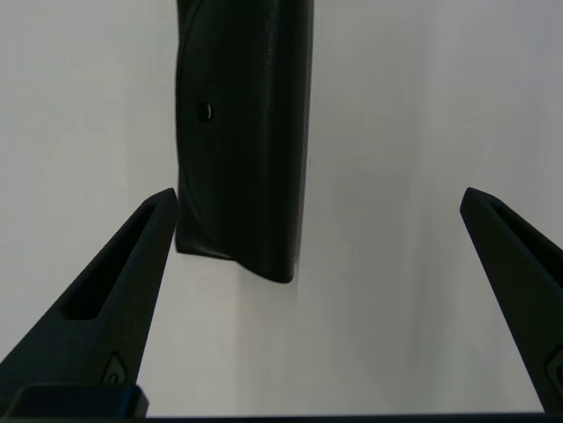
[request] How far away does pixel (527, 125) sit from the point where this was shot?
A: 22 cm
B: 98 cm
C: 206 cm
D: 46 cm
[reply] A
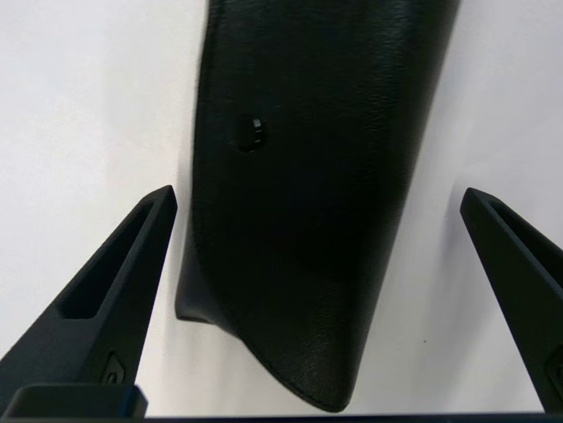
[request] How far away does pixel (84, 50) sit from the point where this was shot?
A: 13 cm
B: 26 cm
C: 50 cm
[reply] A
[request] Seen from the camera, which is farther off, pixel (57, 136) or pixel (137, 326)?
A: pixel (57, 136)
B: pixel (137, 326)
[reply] A
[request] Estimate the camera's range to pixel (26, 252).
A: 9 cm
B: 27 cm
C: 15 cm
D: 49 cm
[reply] C
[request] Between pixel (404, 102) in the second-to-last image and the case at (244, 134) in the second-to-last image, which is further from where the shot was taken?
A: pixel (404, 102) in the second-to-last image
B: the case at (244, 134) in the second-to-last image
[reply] A
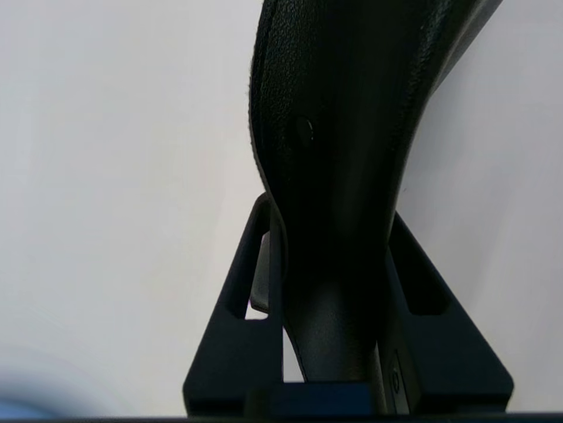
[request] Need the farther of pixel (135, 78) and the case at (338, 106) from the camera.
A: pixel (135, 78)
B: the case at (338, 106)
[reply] A
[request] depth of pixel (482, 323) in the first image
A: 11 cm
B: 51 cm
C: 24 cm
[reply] C
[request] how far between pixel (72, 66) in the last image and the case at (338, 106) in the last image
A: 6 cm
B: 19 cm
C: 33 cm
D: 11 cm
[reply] B
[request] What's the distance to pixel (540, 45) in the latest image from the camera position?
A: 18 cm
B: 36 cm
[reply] A
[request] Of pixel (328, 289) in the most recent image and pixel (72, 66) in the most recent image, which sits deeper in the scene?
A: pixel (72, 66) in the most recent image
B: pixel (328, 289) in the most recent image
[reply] A
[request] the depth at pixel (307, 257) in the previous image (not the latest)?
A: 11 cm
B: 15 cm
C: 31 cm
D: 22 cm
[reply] A
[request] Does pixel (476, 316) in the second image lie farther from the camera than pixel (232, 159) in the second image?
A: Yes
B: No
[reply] A
